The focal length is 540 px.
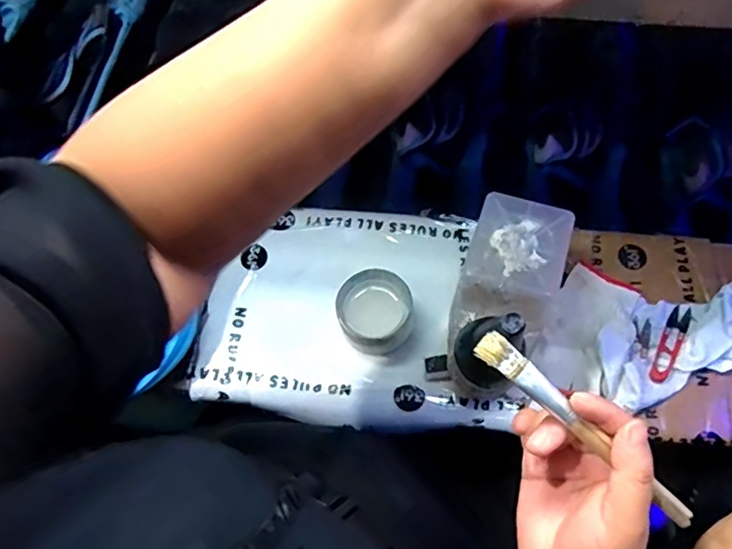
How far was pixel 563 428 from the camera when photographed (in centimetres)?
28.4

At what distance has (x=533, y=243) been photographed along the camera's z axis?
52.7 cm

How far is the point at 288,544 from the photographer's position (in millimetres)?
263

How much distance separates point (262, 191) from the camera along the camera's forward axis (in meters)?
0.278

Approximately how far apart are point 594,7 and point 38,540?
0.406 m

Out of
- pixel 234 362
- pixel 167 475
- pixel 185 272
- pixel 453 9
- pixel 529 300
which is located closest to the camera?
pixel 453 9

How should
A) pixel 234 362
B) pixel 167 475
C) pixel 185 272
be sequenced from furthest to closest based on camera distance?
pixel 234 362, pixel 185 272, pixel 167 475

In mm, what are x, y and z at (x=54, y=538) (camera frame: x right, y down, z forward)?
(-119, 101, 211)

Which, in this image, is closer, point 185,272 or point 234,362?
point 185,272

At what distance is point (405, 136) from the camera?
0.731m

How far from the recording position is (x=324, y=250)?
0.662 meters

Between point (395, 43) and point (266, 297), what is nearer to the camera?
point (395, 43)

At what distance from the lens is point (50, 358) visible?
0.805 ft

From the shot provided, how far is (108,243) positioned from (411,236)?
44.5 cm

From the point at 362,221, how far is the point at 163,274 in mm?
403

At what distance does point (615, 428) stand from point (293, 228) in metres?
0.479

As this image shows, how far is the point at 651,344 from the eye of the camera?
57.5 cm

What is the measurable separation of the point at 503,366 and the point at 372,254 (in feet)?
1.263

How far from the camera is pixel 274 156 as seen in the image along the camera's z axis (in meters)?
0.263

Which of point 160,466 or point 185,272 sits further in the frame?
point 185,272

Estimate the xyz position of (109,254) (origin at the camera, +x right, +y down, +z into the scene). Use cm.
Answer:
(-11.5, -0.9, 25.2)

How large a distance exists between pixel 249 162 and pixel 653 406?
1.671 ft

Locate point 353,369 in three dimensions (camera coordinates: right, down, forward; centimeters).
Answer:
(-1.3, 10.8, 60.3)
